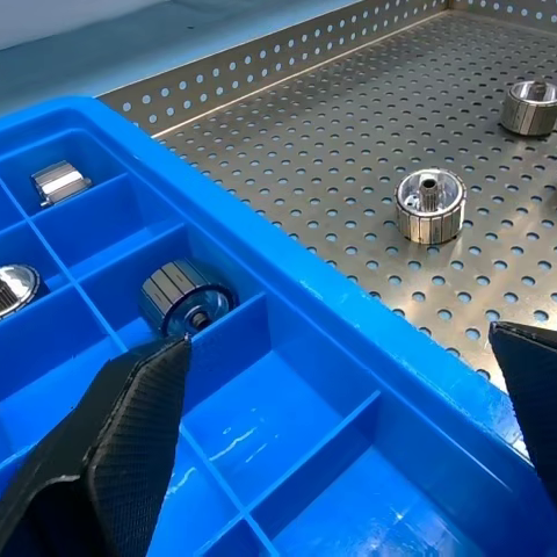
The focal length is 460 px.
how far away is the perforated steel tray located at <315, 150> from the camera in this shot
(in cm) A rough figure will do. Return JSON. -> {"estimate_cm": 32}
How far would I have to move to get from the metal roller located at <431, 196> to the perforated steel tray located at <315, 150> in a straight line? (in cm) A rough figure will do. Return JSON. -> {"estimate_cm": 11}
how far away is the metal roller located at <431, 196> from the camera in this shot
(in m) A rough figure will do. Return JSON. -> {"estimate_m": 0.24}
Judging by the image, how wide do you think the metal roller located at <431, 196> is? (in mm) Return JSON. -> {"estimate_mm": 34}
